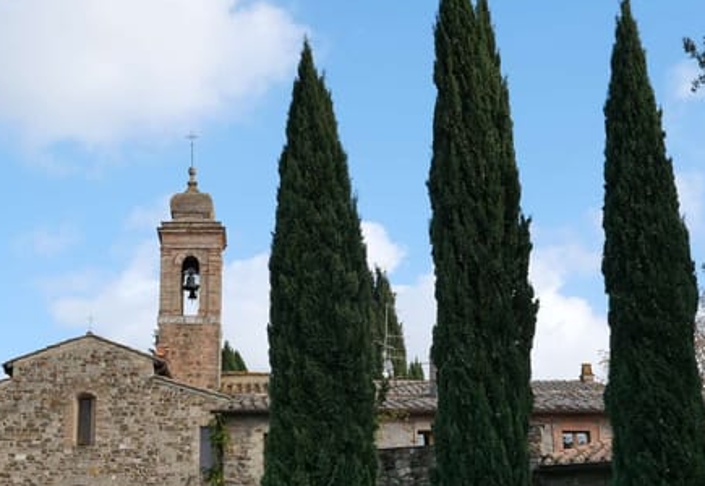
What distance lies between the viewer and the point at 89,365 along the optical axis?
87.5 ft

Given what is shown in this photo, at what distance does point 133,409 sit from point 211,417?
1815 millimetres

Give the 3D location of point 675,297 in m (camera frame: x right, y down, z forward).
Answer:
(3.85, 0.65, 13.98)

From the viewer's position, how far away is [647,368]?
45.3ft

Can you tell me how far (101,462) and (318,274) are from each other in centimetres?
1310

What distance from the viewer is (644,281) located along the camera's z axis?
14.1 meters

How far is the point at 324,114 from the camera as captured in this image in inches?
635

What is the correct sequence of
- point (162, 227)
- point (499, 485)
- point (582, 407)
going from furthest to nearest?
1. point (162, 227)
2. point (582, 407)
3. point (499, 485)

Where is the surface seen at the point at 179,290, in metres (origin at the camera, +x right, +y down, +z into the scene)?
(-4.77, 1.32, 32.11)

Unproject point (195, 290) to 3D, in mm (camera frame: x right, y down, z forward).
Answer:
(-4377, 1331, 32492)

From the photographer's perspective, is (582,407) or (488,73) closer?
(488,73)

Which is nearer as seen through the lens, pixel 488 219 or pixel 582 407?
pixel 488 219

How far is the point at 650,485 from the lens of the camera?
13342mm

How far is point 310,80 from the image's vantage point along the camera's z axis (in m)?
16.4

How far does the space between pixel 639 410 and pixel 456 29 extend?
5808mm

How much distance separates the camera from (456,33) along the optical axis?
1615cm

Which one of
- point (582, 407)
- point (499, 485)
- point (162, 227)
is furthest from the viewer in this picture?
point (162, 227)

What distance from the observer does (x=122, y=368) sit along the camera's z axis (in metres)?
26.6

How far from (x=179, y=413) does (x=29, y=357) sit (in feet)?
12.1

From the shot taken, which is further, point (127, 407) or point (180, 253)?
point (180, 253)

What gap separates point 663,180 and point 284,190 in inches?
193

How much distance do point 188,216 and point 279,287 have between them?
1809cm

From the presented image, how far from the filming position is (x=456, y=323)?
14.7 metres
